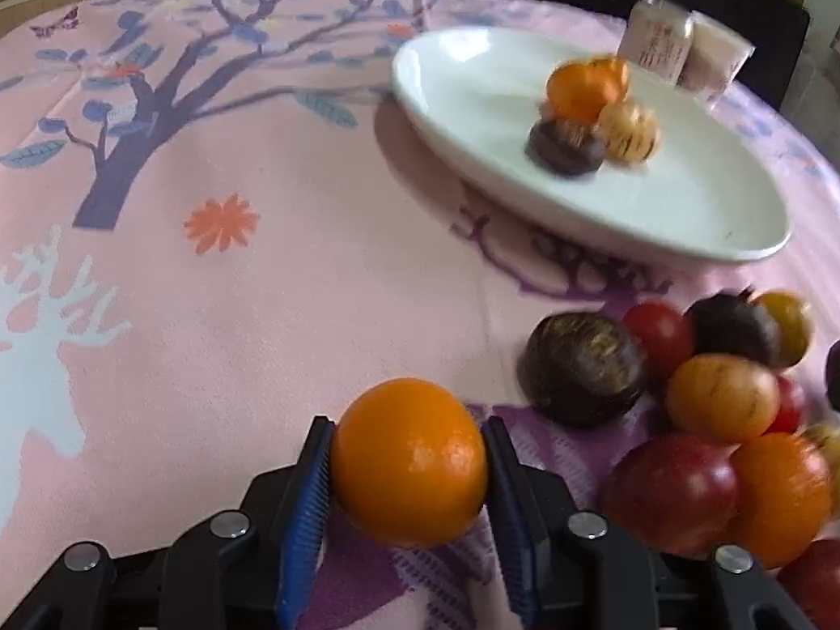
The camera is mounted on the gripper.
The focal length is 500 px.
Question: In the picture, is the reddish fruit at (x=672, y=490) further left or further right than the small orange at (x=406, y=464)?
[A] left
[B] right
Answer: [B]

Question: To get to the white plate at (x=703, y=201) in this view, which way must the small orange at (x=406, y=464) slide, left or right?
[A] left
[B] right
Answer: [B]

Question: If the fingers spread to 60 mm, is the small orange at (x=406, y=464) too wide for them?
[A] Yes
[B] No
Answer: [B]

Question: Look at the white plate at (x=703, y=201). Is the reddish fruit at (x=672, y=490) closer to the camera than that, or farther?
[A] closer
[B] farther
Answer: [A]

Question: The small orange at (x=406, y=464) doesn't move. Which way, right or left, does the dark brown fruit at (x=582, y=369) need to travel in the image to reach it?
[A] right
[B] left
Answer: [B]

